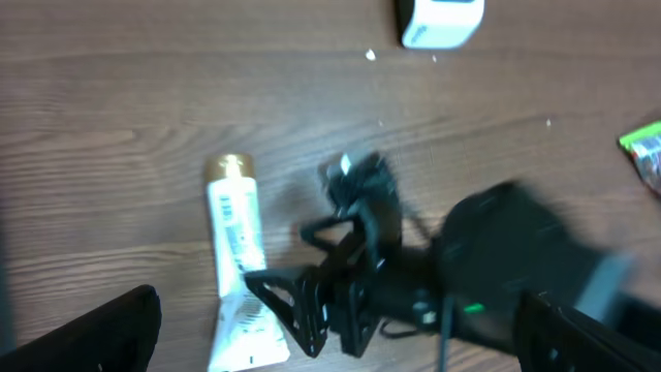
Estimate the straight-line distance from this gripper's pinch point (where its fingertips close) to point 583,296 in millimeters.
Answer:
105

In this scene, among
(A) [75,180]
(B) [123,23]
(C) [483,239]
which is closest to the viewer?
(C) [483,239]

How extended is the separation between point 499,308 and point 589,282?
1.38 inches

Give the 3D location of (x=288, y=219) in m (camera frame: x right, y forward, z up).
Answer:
(-0.049, 0.374, -0.036)

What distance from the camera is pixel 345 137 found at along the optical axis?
40.2cm

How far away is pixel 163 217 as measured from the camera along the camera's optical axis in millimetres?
347

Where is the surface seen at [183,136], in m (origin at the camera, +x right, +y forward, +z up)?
(-0.162, 0.362, 0.055)

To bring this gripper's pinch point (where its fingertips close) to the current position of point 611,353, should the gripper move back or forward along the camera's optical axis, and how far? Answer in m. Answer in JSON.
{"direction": "back", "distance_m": 0.035}

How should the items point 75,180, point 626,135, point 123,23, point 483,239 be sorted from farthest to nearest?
point 626,135, point 123,23, point 75,180, point 483,239

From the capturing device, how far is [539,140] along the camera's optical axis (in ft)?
1.52

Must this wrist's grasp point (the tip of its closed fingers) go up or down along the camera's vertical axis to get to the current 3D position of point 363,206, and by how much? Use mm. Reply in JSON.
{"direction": "up", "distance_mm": 21}

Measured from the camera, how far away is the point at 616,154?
19.22 inches

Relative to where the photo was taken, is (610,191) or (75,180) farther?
(610,191)

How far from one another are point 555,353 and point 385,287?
15.6cm

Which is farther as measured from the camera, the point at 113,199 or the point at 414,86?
the point at 414,86

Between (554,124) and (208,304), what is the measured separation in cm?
50.6

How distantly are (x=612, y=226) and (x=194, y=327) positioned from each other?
0.56 meters

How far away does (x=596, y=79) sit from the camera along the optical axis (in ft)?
1.64

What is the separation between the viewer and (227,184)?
323 mm

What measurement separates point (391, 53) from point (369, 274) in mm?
311

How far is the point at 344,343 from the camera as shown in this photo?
0.23 metres

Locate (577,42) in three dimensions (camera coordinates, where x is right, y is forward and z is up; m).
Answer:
(0.372, 0.502, 0.219)

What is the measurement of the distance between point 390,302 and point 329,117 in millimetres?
244

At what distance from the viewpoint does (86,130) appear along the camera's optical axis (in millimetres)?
342

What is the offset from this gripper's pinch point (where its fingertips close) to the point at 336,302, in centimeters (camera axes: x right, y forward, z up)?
(0.3, 12.7, -4.2)

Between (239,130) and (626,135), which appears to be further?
(626,135)

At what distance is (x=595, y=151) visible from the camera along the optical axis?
0.48 metres
